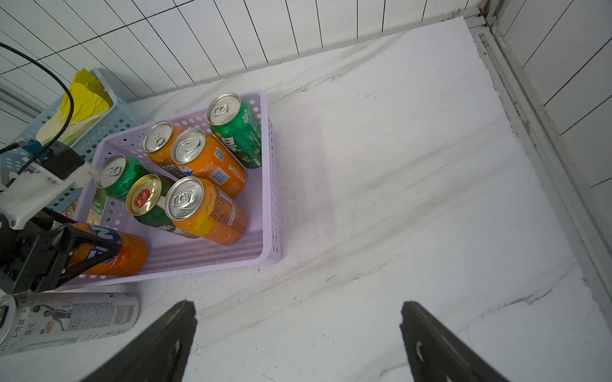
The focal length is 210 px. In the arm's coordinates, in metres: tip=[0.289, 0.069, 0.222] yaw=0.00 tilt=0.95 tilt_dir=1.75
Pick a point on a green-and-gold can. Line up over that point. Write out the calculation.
Green-and-gold can: pixel (232, 121)
Going straight down, the gripper lands at: (338, 308)
Offset right in the image ≈ -0.118 m
Offset up in the image ≈ 0.213 m
Image right, in the arm's axes = (cos(yaw), sin(yaw)) = (cos(0.00), sin(0.00)) = (1.000, 0.000)
Image up, in the arm's axes = (-sin(yaw), cos(yaw)) = (0.000, 1.000)
Move = offset right · image right + offset up · image up = -0.118 · (1.000, 0.000) + 0.213 · (0.000, 1.000) = (-0.118, 0.213) m
Goal = tip + move = (0.289, 0.069) + (-0.118, 0.213) = (0.171, 0.282) m
Length of the move = √((-0.118)² + 0.213²) = 0.244 m
Lined up to begin with (within 0.02 m)? 0.244 ≥ 0.02, so no
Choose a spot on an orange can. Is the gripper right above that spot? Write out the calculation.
Orange can: pixel (202, 158)
Going straight down, the gripper lands at: (338, 308)
Offset right in the image ≈ -0.157 m
Offset up in the image ≈ 0.166 m
Image right, in the arm's axes = (cos(yaw), sin(yaw)) = (cos(0.00), sin(0.00)) = (1.000, 0.000)
Image up, in the arm's axes = (-sin(yaw), cos(yaw)) = (0.000, 1.000)
Move = offset right · image right + offset up · image up = -0.157 · (1.000, 0.000) + 0.166 · (0.000, 1.000) = (-0.157, 0.166) m
Goal = tip + move = (0.289, 0.069) + (-0.157, 0.166) = (0.132, 0.235) m
Length of the move = √((-0.157)² + 0.166²) = 0.228 m
Lined up (within 0.02 m)? 0.228 ≥ 0.02, so no
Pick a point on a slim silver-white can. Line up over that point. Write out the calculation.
Slim silver-white can: pixel (60, 309)
Going straight down, the gripper lands at: (338, 308)
Offset right in the image ≈ -0.320 m
Offset up in the image ≈ -0.005 m
Image right, in the arm's axes = (cos(yaw), sin(yaw)) = (cos(0.00), sin(0.00)) = (1.000, 0.000)
Image up, in the arm's axes = (-sin(yaw), cos(yaw)) = (0.000, 1.000)
Move = offset right · image right + offset up · image up = -0.320 · (1.000, 0.000) + (-0.005) · (0.000, 1.000) = (-0.320, -0.005) m
Goal = tip + move = (0.289, 0.069) + (-0.320, -0.005) = (-0.031, 0.064) m
Length of the move = √((-0.320)² + (-0.005)²) = 0.320 m
Lined up to begin with (within 0.02 m)? 0.320 ≥ 0.02, so no
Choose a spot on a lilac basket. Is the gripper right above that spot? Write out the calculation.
Lilac basket: pixel (179, 255)
Going straight down, the gripper lands at: (338, 308)
Offset right in the image ≈ -0.262 m
Offset up in the image ≈ 0.072 m
Image right, in the arm's axes = (cos(yaw), sin(yaw)) = (cos(0.00), sin(0.00)) = (1.000, 0.000)
Image up, in the arm's axes = (-sin(yaw), cos(yaw)) = (0.000, 1.000)
Move = offset right · image right + offset up · image up = -0.262 · (1.000, 0.000) + 0.072 · (0.000, 1.000) = (-0.262, 0.072) m
Goal = tip + move = (0.289, 0.069) + (-0.262, 0.072) = (0.027, 0.141) m
Length of the move = √((-0.262)² + 0.072²) = 0.272 m
Lined up (within 0.02 m)? 0.272 ≥ 0.02, so no
